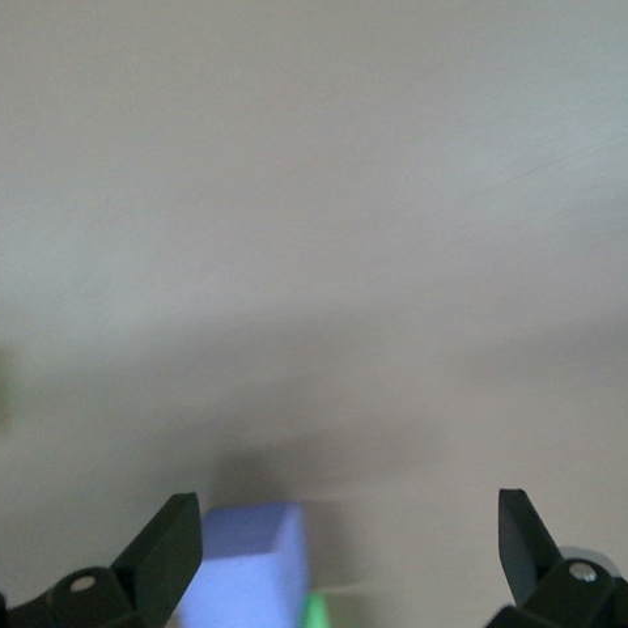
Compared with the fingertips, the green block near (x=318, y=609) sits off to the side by 0.031m left.
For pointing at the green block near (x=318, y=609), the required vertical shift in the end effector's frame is down.
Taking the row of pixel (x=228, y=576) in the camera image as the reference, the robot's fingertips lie above it.
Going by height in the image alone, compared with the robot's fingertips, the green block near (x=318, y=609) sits lower.
